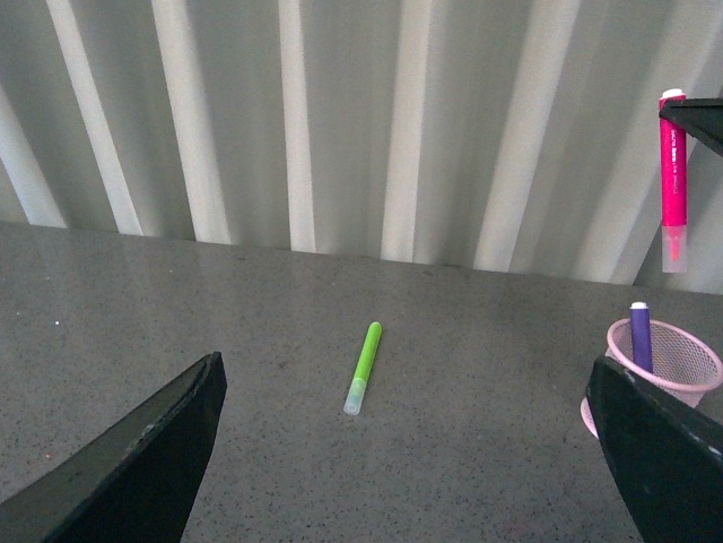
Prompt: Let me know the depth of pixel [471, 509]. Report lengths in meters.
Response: around 0.36 m

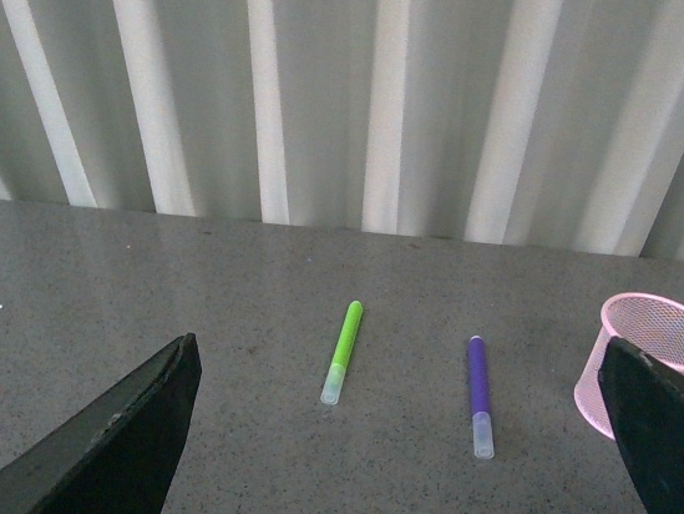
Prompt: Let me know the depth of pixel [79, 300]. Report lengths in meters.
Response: around 0.55 m

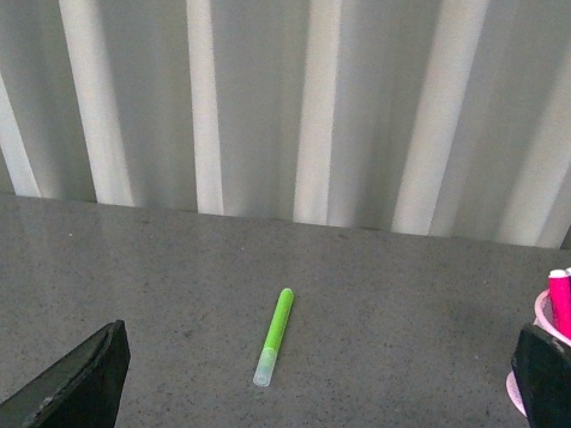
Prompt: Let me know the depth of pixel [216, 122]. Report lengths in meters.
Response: around 0.62 m

